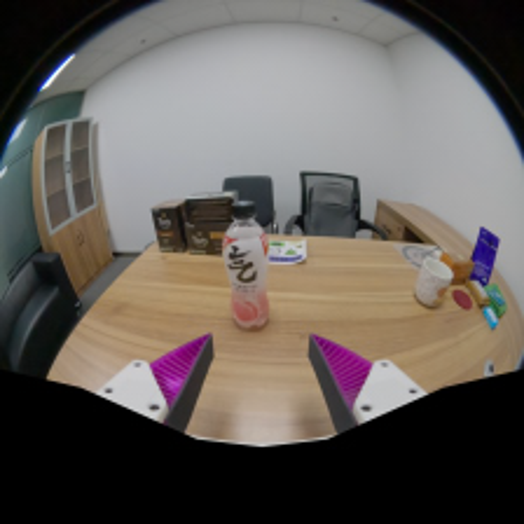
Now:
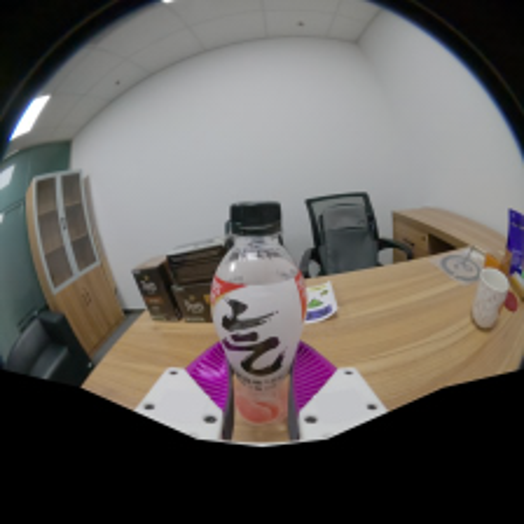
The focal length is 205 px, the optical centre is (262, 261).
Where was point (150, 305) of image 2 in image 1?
[162, 238]
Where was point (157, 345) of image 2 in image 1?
[166, 269]
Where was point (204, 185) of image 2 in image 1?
[210, 143]
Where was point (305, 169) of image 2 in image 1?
[306, 144]
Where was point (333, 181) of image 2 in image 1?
[330, 160]
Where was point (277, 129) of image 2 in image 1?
[288, 104]
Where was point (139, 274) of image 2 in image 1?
[157, 212]
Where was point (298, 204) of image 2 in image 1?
[293, 174]
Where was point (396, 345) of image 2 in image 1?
[344, 289]
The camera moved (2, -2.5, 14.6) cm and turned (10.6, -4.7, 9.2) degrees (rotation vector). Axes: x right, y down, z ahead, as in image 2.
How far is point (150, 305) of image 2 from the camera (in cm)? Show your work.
Match in image 1: (162, 238)
Lens distortion: too large to triangulate
Estimated depth ≈ 45.1 cm
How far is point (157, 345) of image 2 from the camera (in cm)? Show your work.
Match in image 1: (166, 269)
Lens distortion: too large to triangulate
Estimated depth ≈ 37.5 cm
